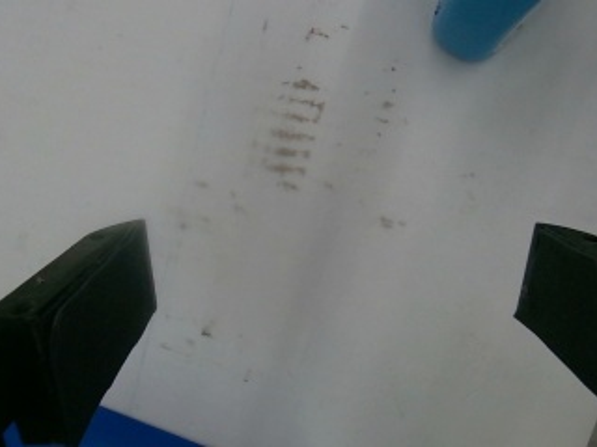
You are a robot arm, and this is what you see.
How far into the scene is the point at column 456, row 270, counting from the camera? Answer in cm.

25.9

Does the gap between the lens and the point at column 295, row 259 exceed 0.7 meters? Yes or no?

No

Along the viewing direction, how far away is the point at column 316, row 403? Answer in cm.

27.5

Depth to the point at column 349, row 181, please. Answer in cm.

26.4

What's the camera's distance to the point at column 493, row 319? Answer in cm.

25.8

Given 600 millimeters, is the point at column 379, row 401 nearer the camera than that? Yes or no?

Yes

